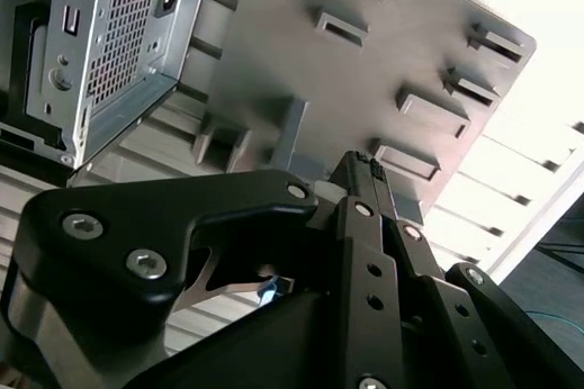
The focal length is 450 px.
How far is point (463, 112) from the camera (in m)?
0.358
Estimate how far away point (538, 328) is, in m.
0.107
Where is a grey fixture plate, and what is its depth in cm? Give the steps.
Location: (378, 74)
Endpoints: (228, 27), (487, 119)
Apparent span = √((487 − 228)² + (119 − 27)²) = 275 px
Physical span ≈ 21.7 cm
Distance = focal length × physical span ÷ apparent span = 450 × 21.7 ÷ 275 = 35.5 cm
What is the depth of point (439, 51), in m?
0.338
